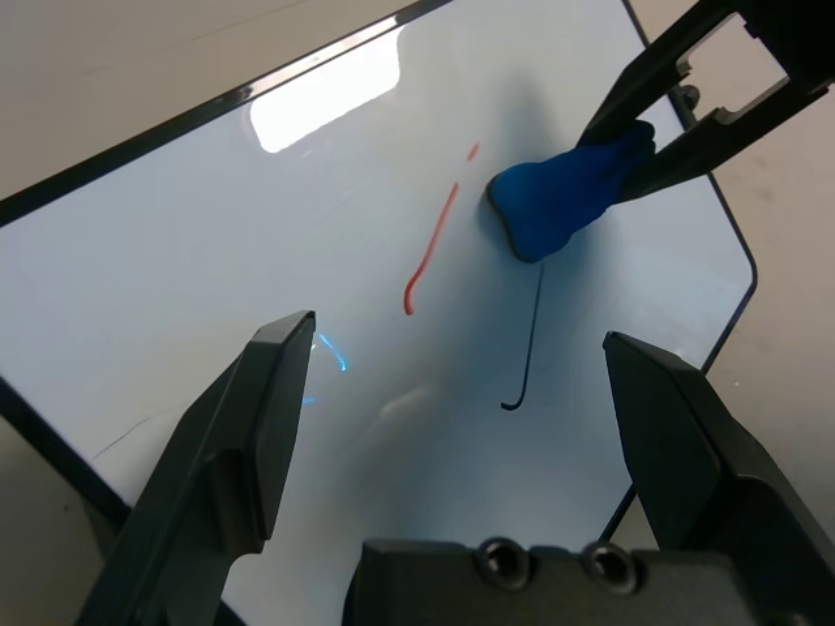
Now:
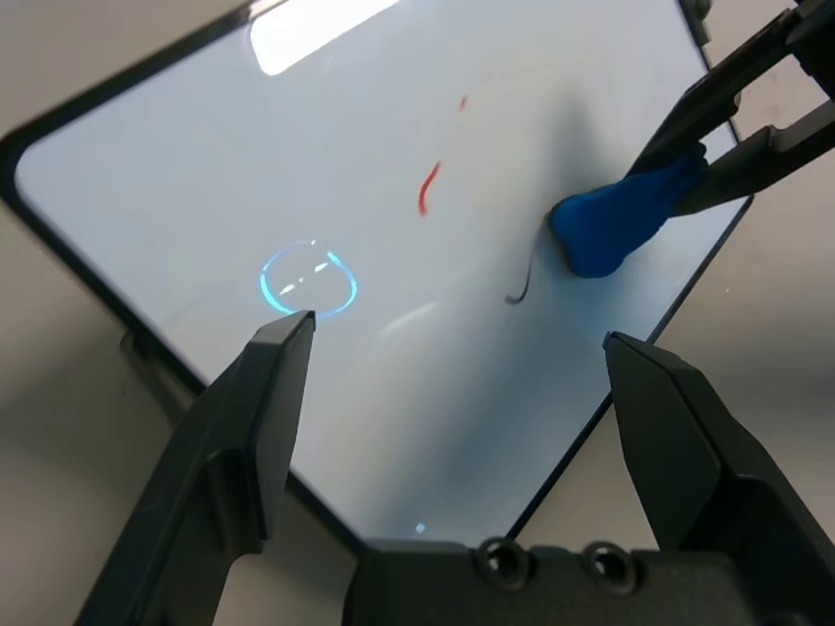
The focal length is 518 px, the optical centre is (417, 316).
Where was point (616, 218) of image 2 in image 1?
moved
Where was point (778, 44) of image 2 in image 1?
moved
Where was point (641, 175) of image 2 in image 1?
moved
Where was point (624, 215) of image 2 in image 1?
moved
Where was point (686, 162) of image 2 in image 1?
moved
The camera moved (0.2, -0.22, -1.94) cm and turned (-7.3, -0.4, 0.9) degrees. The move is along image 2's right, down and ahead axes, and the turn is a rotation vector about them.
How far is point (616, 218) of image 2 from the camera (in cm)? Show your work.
Same point in image 1: it moved, so can't triangulate
Depth by eye ≈ 23.3 cm
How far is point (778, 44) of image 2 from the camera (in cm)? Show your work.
Same point in image 1: it moved, so can't triangulate
Depth by eye ≈ 17.0 cm
